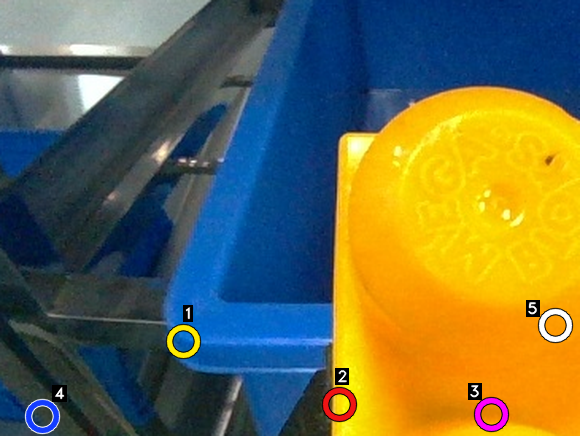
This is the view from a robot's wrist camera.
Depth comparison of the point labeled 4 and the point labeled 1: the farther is the point labeled 4.
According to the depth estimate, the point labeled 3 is 0.07 m from the camera.
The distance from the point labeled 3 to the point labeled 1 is 0.15 m.
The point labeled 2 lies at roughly 0.07 m from the camera.
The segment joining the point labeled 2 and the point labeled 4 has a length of 0.64 m.
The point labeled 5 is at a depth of 0.06 m.
